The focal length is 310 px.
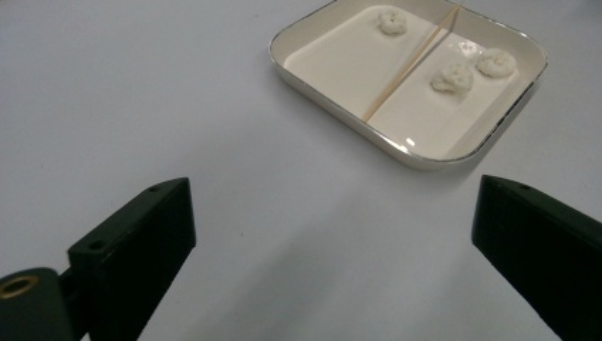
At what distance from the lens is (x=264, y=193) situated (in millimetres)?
168

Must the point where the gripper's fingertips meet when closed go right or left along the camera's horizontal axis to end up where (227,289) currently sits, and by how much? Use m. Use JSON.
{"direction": "left", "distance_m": 0.043}

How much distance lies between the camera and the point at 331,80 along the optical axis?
0.216 metres

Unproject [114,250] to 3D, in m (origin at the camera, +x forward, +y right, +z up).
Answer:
(0.059, -0.036, -0.016)

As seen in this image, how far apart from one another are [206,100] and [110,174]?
0.244 ft

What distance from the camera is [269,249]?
0.151 meters

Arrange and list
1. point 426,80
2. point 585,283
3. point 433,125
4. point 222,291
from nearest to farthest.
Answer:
point 585,283 → point 222,291 → point 433,125 → point 426,80

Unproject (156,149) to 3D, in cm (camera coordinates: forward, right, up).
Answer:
(18.3, -8.6, 1.2)

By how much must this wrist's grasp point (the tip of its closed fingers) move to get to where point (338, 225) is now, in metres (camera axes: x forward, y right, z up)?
(0.044, 0.009, -0.020)

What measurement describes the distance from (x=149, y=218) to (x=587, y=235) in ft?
0.307

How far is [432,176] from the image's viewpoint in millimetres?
175

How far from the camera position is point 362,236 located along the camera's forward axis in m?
0.155

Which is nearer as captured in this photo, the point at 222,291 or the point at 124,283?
the point at 124,283

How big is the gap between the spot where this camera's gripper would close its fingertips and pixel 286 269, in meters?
0.053

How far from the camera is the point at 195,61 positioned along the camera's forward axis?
228mm

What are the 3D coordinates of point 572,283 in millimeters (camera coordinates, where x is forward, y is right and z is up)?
(64, 57, -23)

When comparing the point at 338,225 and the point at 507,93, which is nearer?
the point at 338,225

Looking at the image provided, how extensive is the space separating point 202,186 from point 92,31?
0.183 meters

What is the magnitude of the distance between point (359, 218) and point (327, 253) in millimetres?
26

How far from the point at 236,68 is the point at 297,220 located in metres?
0.128

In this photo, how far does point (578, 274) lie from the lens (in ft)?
0.205

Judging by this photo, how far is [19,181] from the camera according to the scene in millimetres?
170

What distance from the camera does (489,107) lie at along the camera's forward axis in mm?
202

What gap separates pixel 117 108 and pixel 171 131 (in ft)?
0.145

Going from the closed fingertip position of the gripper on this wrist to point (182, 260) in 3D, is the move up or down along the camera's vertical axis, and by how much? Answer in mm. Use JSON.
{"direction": "down", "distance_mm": 18}

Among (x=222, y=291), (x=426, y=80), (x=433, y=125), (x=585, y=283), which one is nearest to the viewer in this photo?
(x=585, y=283)

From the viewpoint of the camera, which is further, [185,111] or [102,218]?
[185,111]
